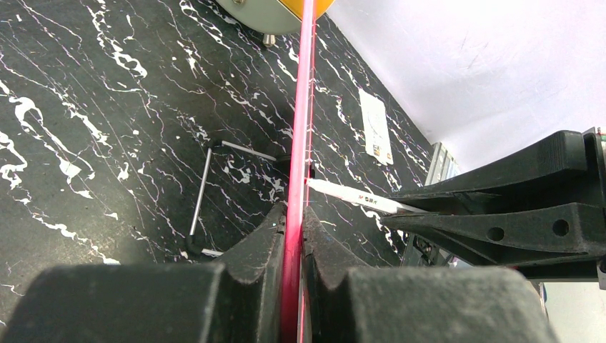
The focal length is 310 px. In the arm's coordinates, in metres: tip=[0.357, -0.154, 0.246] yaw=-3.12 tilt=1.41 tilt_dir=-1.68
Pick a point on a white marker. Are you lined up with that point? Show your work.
White marker: at (352, 196)
Spot straight below the gripper: (154, 277)
Error right in the image ≈ 0.067 m
Error up in the image ≈ 0.033 m
Image right, in the arm's axes = (cos(yaw), sin(yaw)) = (cos(-3.12), sin(-3.12)) = (-1.000, -0.022)
Image up, in the arm's axes = (-sin(yaw), cos(yaw)) = (0.022, -1.000)
Move = error right * image right + error up * image up = 0.067 * (-1.000, -0.022) + 0.033 * (0.022, -1.000) = (-0.066, -0.034) m
Goal = tip + move = (0.357, -0.154) + (-0.066, -0.034) = (0.291, -0.188) m
Distance to move = sqrt((-0.066)^2 + (-0.034)^2) = 0.074 m
Lined up (within 0.02 m)? 0.074 >= 0.02, so no
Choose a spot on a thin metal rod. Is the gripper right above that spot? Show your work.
Thin metal rod: at (209, 151)
Spot straight below the gripper: (154, 277)
Error right in the image ≈ 0.035 m
Error up in the image ≈ 0.162 m
Image right, in the arm's axes = (cos(yaw), sin(yaw)) = (cos(-3.12), sin(-3.12)) = (-1.000, -0.022)
Image up, in the arm's axes = (-sin(yaw), cos(yaw)) = (0.022, -1.000)
Move = error right * image right + error up * image up = 0.035 * (-1.000, -0.022) + 0.162 * (0.022, -1.000) = (-0.031, -0.163) m
Goal = tip + move = (0.357, -0.154) + (-0.031, -0.163) = (0.326, -0.317) m
Distance to move = sqrt((-0.031)^2 + (-0.163)^2) = 0.166 m
Lined up (within 0.02 m)? 0.166 >= 0.02, so no
